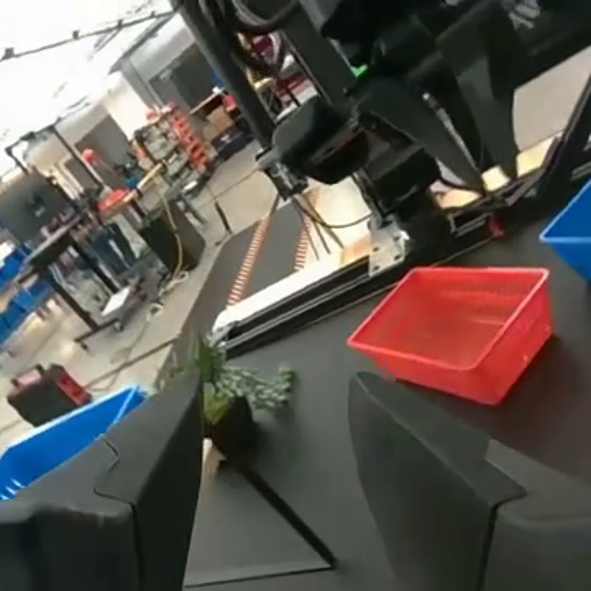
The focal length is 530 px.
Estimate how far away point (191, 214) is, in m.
5.050
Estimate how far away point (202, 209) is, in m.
5.201
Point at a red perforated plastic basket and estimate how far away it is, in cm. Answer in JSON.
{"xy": [457, 330], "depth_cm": 51.3}
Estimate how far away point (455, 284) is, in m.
0.514
